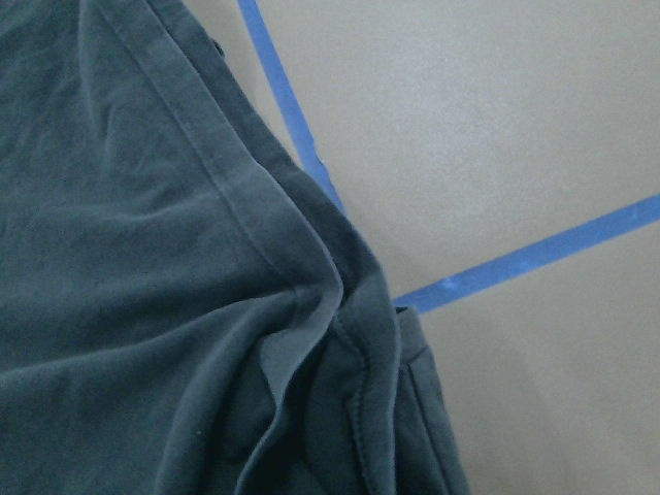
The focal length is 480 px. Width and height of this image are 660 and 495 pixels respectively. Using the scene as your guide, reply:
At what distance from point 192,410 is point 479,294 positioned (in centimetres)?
11.7

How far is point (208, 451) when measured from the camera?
168 mm

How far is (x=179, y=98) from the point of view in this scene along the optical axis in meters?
0.243

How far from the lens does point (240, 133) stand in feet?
0.780

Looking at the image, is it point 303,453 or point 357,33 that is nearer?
point 303,453

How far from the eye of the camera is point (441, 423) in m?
0.162

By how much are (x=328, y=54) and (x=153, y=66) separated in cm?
9.3

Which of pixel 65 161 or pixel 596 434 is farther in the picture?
pixel 65 161

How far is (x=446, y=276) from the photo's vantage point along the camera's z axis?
194 millimetres

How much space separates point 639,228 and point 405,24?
149 millimetres

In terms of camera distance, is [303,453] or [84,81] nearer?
[303,453]

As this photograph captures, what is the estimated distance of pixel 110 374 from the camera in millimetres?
189

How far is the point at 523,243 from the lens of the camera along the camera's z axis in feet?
0.632

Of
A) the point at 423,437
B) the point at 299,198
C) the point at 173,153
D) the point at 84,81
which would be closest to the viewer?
the point at 423,437

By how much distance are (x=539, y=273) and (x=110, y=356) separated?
0.567ft

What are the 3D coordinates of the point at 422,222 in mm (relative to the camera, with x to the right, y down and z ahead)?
(39, -10, 205)

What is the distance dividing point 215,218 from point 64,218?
3.35 inches

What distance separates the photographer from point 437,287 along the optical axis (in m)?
0.193

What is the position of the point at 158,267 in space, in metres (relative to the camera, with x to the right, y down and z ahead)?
(-0.074, 0.009, 0.203)

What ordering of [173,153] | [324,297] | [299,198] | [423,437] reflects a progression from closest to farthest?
[423,437]
[324,297]
[299,198]
[173,153]

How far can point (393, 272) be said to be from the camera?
0.199 meters

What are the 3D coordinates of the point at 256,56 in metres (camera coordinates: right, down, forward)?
(-0.041, -0.104, 0.260)

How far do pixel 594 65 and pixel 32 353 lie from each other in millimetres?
283
